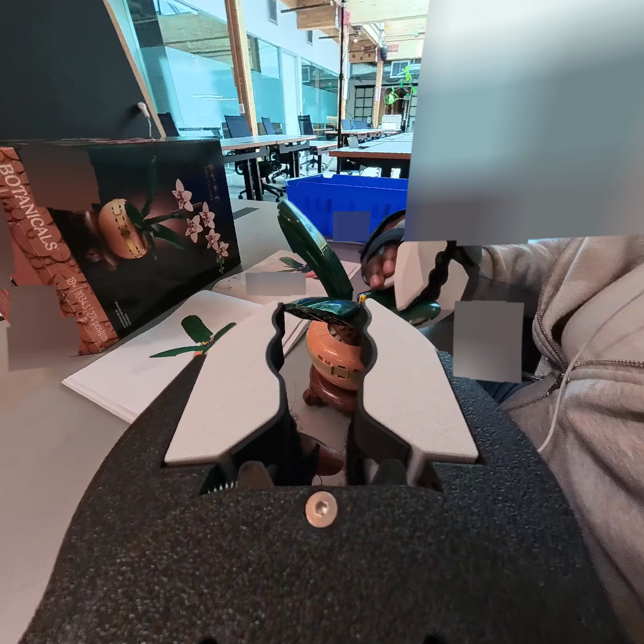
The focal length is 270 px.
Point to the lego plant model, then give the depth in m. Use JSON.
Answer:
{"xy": [332, 359], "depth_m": 0.186}

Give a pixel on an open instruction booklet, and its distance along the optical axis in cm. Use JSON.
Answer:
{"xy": [167, 355], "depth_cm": 29.4}

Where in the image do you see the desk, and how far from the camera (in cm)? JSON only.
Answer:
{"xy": [42, 453], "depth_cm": 20.6}

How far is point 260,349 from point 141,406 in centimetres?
21.1

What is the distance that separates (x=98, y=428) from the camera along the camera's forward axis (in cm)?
22.4

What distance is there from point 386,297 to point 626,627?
0.860 ft

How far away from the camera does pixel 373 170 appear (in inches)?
82.26

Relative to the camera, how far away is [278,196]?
12.514ft

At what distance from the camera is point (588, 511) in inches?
6.78

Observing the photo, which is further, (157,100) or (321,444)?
(157,100)

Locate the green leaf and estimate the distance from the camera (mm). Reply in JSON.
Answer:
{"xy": [418, 310], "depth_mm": 179}

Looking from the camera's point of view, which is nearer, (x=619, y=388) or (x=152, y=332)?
(x=619, y=388)

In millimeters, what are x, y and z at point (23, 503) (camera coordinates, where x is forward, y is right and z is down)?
(179, -197, 120)

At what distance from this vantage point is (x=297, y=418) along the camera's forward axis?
0.23 m

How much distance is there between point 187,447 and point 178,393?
0.064ft

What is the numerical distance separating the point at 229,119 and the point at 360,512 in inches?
171.75

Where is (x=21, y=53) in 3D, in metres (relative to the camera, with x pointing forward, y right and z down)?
(0.288, -0.320, -0.287)

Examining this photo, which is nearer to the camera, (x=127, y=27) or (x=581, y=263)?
(x=581, y=263)

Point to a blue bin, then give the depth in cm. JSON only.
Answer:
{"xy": [348, 195], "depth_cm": 51.6}

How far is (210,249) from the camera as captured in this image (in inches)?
16.35

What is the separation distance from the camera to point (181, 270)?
0.37 m

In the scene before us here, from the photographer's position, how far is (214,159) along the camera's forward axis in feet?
1.27
